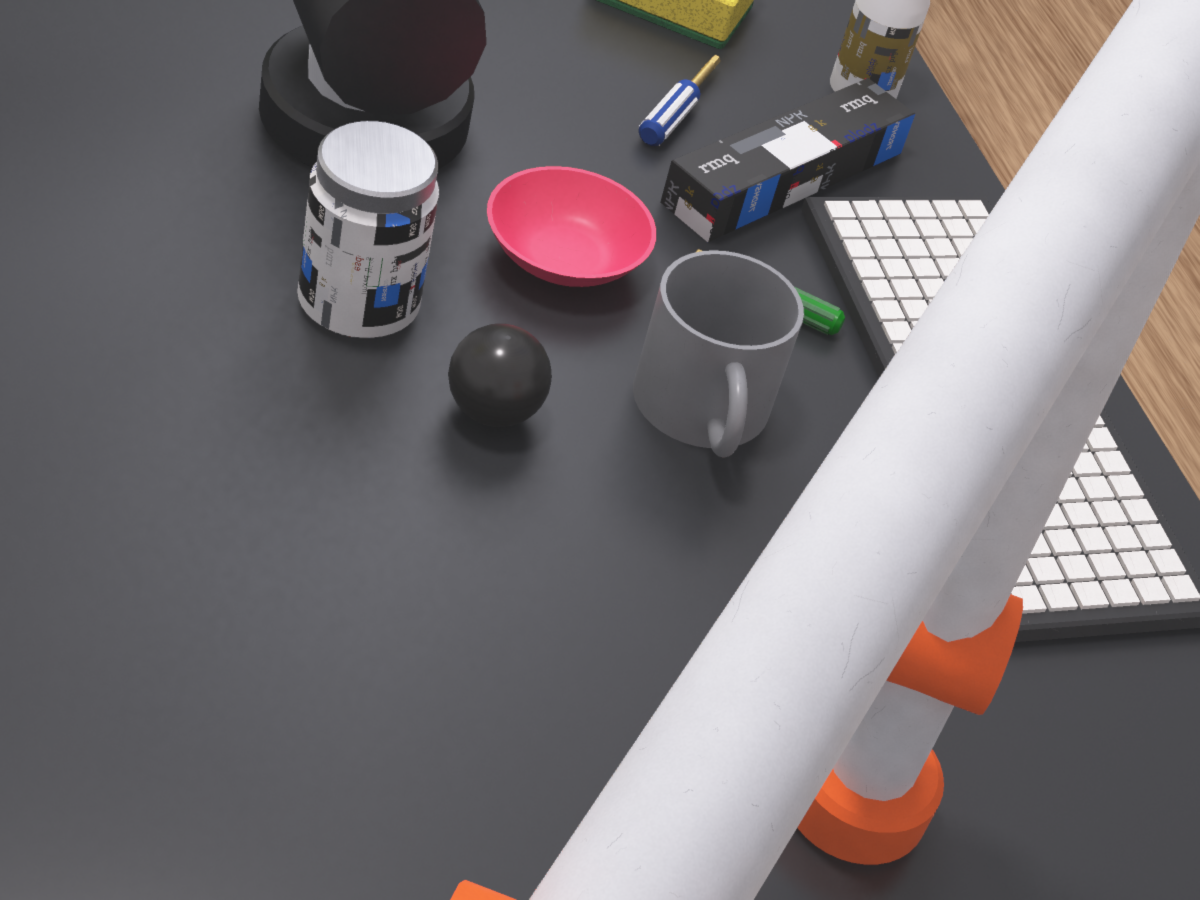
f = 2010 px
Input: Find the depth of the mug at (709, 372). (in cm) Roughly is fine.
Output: 109 centimetres
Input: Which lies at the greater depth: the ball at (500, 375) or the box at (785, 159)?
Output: The box
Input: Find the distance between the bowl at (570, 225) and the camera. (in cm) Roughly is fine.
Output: 124 centimetres
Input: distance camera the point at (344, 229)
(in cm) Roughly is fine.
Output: 108 centimetres
